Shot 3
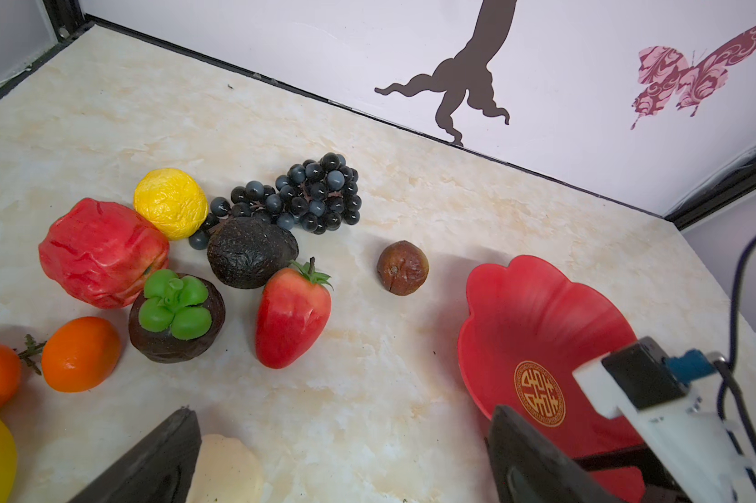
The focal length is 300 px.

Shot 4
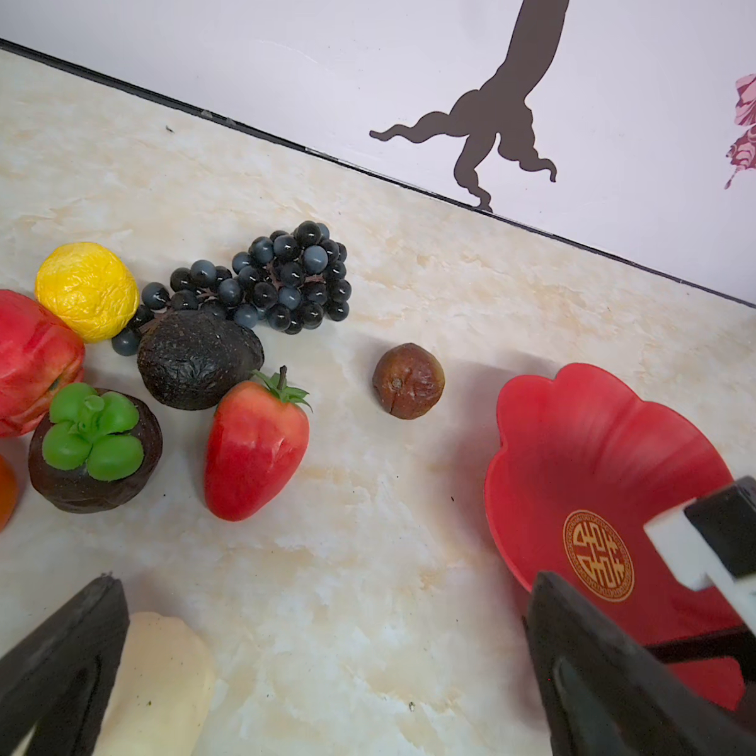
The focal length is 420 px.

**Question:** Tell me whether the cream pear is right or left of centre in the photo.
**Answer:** Left.

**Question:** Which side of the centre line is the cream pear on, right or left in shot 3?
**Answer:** Left.

